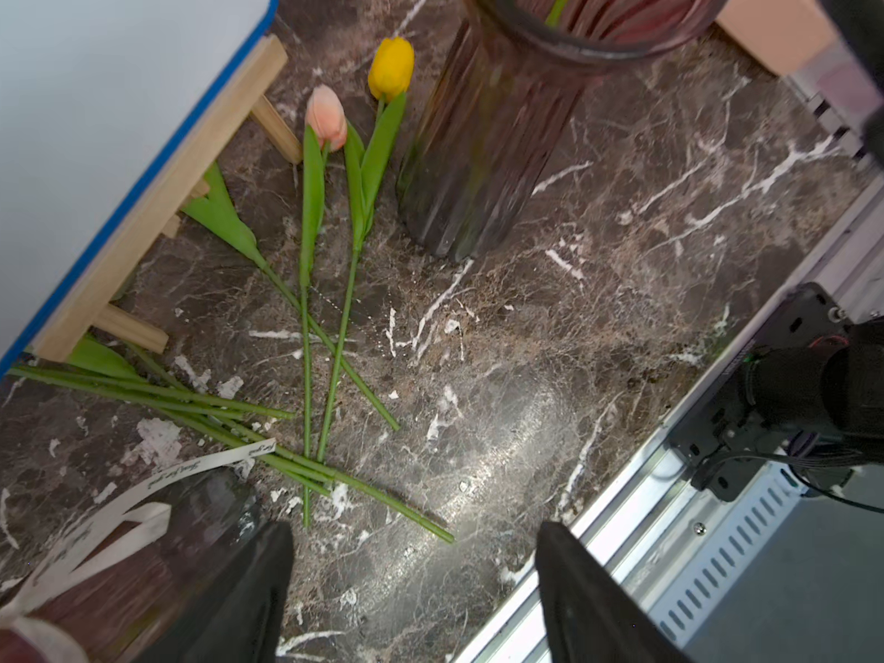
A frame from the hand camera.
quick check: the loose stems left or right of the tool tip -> left
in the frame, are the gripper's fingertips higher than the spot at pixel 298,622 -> yes
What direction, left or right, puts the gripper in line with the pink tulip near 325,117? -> left
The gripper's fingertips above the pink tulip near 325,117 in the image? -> no
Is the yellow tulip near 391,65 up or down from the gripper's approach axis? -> up
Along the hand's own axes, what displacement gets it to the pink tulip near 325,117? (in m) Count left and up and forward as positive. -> [0.069, 0.096, 0.267]
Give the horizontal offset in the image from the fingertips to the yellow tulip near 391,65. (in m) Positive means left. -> 0.017
